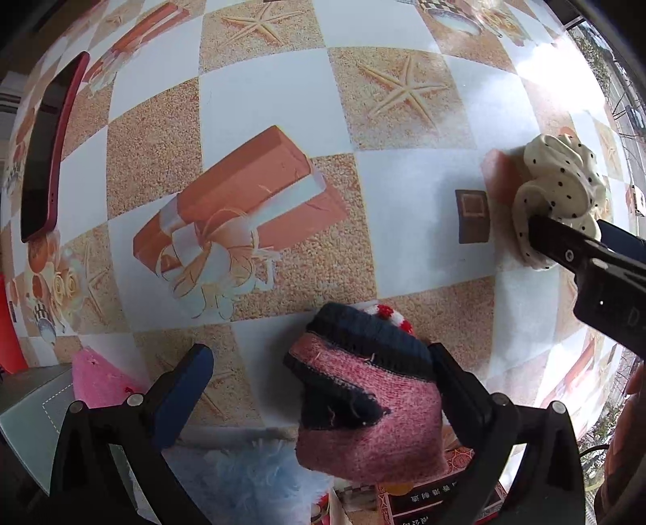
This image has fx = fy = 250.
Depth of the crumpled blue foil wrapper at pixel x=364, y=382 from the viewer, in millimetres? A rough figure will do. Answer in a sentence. This image doesn't seem to have a crumpled blue foil wrapper in it.
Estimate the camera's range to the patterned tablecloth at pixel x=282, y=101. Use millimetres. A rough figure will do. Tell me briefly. About 89 mm from the camera.
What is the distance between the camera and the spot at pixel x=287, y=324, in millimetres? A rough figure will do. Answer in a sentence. That's 106 mm.
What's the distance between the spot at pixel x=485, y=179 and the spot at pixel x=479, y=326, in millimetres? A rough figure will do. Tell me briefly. Around 74 mm.
